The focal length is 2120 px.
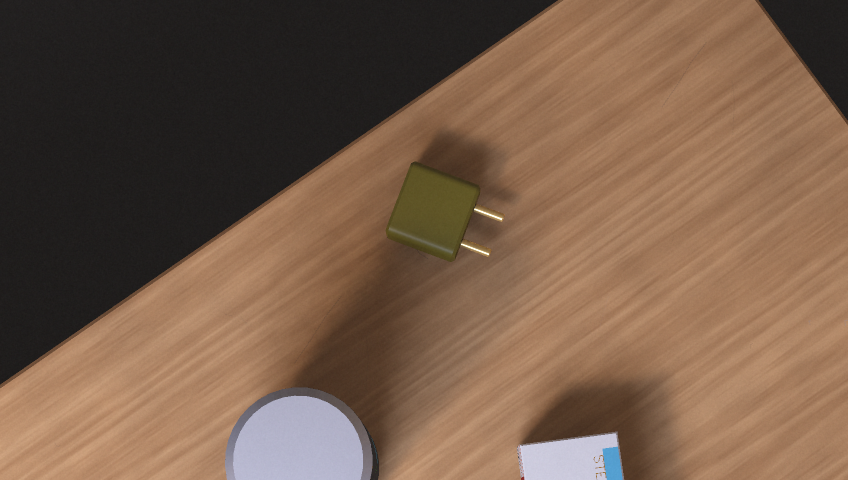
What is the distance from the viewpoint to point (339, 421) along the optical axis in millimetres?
944

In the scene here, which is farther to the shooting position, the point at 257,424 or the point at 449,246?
the point at 449,246

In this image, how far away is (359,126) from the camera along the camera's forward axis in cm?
196.7

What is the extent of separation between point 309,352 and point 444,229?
0.308 feet

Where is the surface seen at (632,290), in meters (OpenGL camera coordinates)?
(0.106, -0.026, -1.074)

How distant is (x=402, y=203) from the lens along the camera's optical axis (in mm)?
1055

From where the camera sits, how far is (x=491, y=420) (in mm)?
1065

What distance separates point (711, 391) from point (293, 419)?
0.779 ft

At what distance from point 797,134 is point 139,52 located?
1010 millimetres

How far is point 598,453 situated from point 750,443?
8.9cm

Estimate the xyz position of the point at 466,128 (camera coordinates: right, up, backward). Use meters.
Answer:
(0.022, 0.057, -1.086)

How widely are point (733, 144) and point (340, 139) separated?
914 mm

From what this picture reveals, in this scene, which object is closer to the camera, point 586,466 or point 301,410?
point 301,410

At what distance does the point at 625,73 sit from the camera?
1.089 metres

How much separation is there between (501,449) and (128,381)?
191mm

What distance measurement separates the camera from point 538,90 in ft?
3.570

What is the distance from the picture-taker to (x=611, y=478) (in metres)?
1.022

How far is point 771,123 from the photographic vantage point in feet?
3.560

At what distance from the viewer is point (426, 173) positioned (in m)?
1.057

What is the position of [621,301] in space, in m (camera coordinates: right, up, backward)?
(0.100, -0.031, -1.073)
